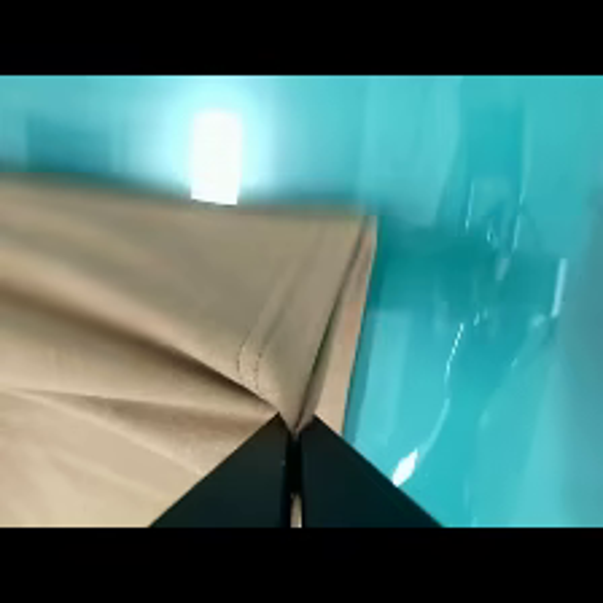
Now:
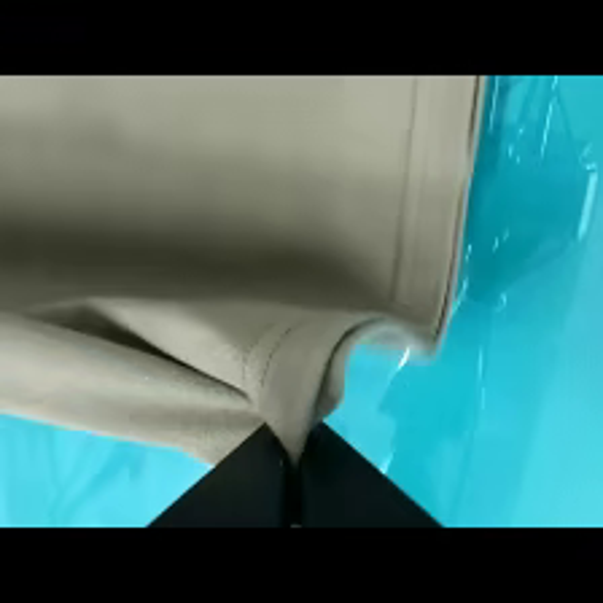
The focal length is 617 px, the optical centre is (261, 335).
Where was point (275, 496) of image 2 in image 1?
on the gripper
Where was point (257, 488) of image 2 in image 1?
on the gripper
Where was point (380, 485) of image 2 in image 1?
on the gripper
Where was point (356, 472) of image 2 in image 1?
on the gripper
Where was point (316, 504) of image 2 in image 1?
on the gripper
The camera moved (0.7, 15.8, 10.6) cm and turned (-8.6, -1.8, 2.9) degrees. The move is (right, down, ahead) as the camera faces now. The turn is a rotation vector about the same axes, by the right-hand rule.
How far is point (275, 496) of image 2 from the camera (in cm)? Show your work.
Same point in image 1: it moves with the camera, so can't triangulate
Depth ≈ 11.7 cm
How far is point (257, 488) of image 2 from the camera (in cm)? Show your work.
Same point in image 1: it moves with the camera, so can't triangulate
Depth ≈ 11.8 cm
